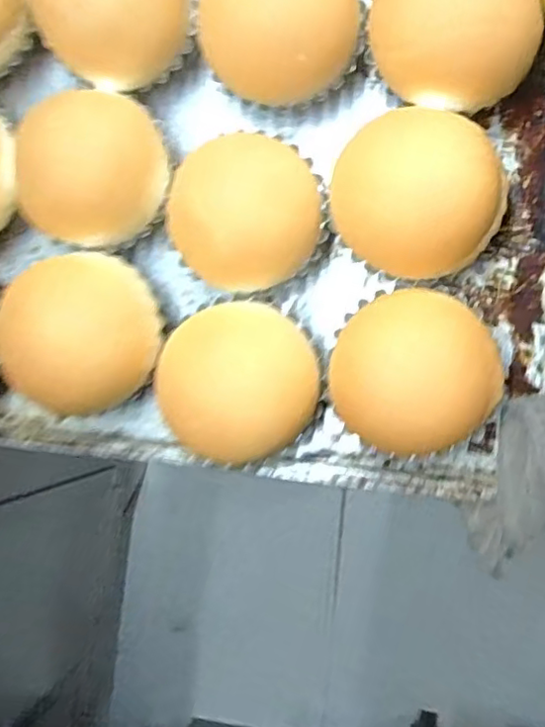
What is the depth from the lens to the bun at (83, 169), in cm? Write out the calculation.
Edge pixels: (92, 88), (92, 249)
Actual size parallel to the image plane ~ 9.3 cm
Size in the image = 249 - 88 = 161 px
Focal length ~ 600 px
Depth = focal length * actual size / size in the image = 600 * 9.3 / 161 = 34.7 cm
